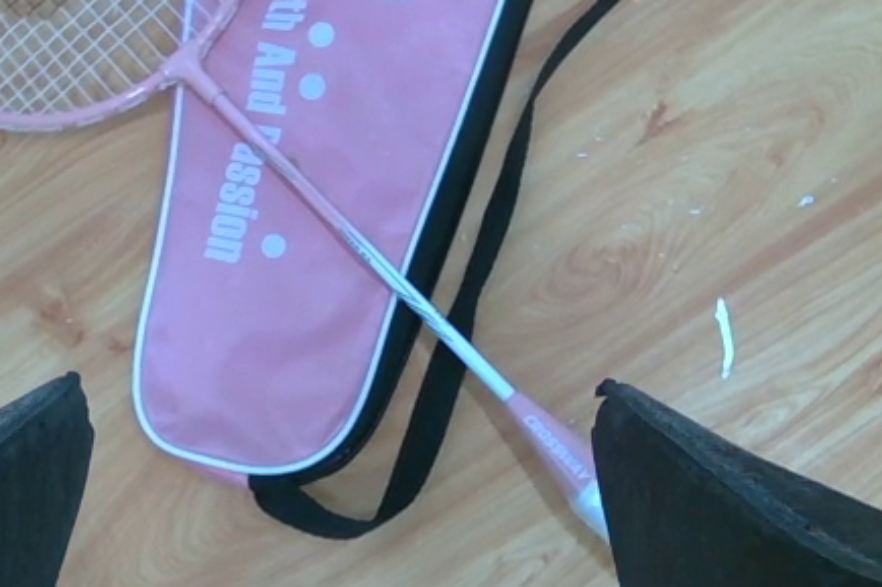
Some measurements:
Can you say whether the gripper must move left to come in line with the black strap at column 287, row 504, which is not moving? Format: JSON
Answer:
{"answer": true}
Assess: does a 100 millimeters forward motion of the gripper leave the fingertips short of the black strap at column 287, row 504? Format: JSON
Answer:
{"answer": false}
